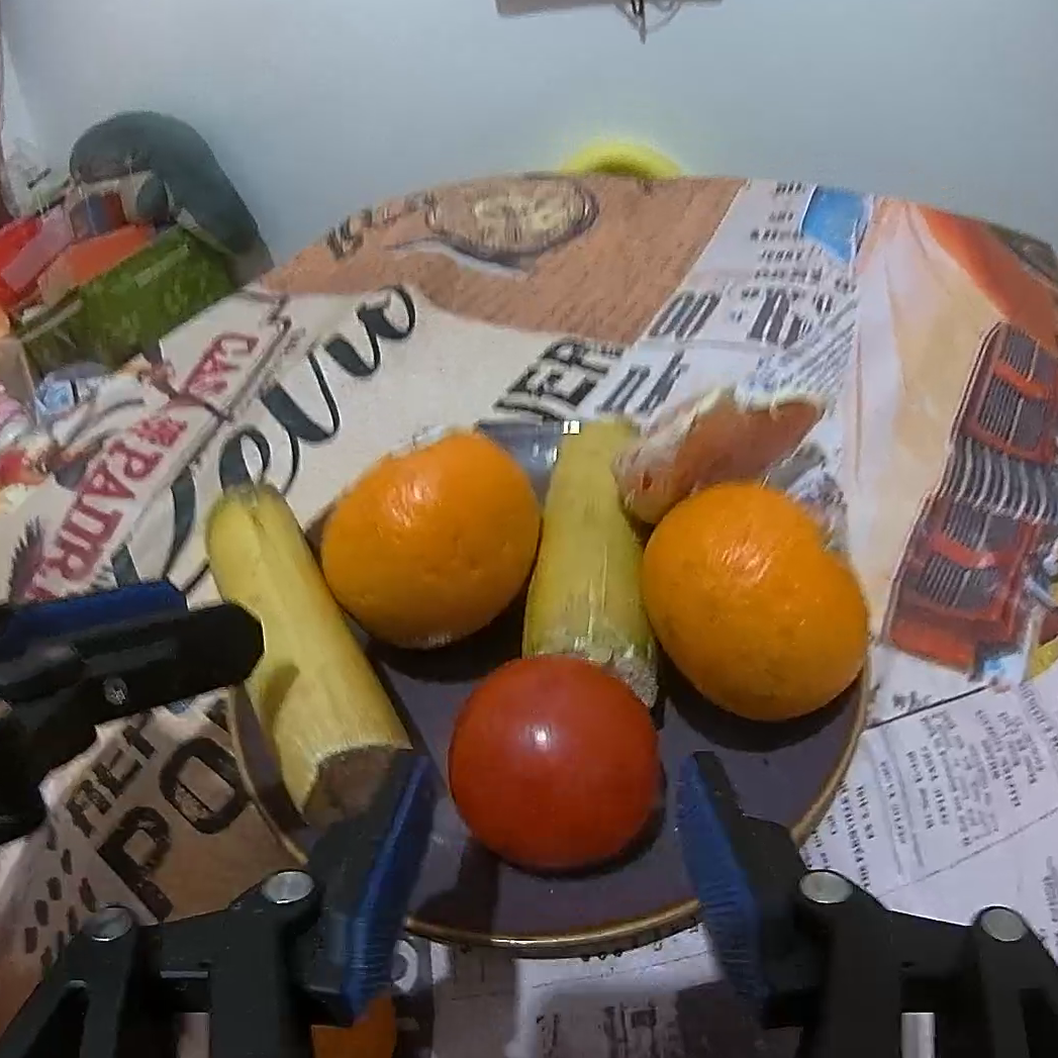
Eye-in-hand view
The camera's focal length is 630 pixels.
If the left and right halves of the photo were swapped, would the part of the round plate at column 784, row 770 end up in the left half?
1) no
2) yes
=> 2
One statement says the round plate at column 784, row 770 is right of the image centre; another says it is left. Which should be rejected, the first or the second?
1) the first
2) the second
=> 2
